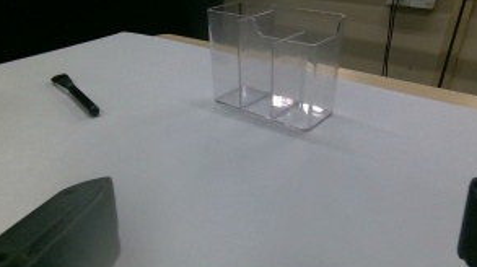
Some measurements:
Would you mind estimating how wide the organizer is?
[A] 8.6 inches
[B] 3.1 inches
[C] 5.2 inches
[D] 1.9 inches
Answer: C
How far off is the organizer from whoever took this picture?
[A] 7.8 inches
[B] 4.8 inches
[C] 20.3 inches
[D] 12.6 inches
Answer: D
